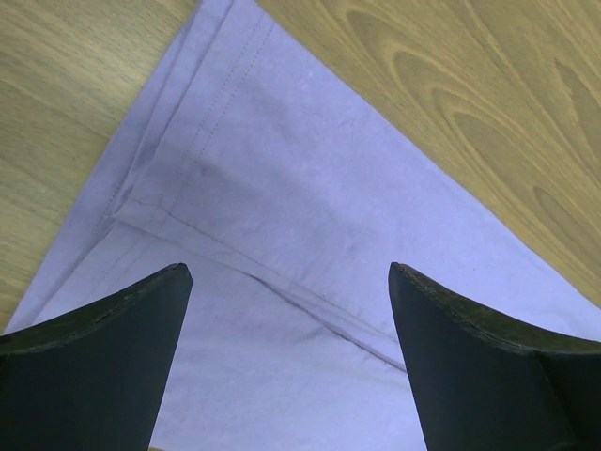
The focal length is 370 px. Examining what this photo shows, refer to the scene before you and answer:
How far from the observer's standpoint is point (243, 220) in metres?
0.207

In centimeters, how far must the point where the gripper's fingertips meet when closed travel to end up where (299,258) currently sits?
7.4

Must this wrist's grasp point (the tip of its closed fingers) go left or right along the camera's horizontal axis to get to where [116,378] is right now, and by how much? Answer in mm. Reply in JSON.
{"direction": "left", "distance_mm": 42}

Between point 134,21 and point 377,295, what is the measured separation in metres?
0.207

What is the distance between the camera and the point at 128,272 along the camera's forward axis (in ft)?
0.634

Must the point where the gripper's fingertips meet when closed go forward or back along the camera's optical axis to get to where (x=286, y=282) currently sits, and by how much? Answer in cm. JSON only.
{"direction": "forward", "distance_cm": 7.5}

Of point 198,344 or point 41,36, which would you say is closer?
point 41,36

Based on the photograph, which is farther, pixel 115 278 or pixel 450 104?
pixel 450 104

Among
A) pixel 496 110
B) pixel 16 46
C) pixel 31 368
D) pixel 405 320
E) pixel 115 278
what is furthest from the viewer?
pixel 496 110

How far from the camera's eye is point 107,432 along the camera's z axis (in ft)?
0.293

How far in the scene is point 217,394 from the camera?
228 mm

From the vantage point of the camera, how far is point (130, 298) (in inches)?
4.10

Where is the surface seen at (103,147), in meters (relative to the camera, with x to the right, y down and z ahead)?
(-0.096, -0.040, 0.176)

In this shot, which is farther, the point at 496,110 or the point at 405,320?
the point at 496,110

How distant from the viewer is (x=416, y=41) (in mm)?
214

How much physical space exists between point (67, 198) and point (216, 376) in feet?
0.429

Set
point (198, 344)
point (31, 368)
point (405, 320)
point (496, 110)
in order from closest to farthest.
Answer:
point (31, 368) < point (405, 320) < point (198, 344) < point (496, 110)

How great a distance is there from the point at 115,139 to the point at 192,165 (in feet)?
0.121

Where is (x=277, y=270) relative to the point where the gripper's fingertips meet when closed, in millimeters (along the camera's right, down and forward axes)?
(-10, 7, 71)

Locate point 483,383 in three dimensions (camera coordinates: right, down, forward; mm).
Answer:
(37, 32, 75)

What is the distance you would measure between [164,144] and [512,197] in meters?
0.239

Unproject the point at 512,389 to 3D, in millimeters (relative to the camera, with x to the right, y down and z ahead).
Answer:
(37, 28, 65)

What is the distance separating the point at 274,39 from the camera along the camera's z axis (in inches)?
7.40

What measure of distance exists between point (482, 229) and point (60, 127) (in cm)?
26.5

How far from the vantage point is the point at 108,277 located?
0.191m

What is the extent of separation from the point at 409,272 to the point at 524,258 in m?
0.208

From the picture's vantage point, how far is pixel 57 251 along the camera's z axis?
18.0cm
